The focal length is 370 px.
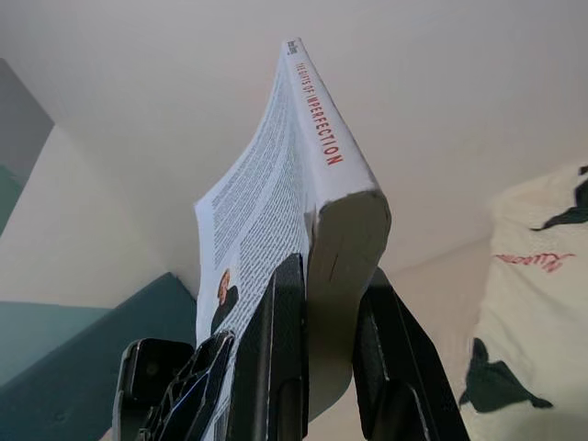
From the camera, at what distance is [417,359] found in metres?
0.067

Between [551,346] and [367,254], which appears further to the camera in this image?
[551,346]

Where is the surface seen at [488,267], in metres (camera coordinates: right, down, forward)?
(0.371, 0.104, 0.715)

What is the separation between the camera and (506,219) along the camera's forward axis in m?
0.813

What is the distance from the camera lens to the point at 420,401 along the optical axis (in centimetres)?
6.2

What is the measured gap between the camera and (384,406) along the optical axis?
67mm

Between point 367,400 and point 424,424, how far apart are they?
1.2 centimetres

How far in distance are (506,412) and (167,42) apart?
95.2 cm

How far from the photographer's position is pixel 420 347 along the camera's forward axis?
69 millimetres

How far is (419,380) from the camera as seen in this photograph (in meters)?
0.064

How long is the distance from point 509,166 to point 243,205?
31.27 inches

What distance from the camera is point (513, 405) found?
417mm

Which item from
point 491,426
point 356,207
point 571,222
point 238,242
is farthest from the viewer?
point 571,222

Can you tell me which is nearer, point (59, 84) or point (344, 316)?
point (344, 316)

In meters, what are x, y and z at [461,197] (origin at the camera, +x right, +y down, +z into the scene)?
(0.395, -0.038, 0.883)

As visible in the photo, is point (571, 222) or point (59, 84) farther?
point (59, 84)

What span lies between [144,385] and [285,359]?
0.213m

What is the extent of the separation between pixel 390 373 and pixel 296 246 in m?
0.075

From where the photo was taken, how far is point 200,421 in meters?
0.134

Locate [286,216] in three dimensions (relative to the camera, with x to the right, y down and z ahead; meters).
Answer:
(-0.004, 0.001, 0.156)

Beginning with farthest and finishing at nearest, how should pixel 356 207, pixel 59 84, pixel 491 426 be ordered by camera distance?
pixel 59 84 → pixel 491 426 → pixel 356 207

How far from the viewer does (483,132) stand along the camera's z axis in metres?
0.816

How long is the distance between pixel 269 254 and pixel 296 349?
89mm
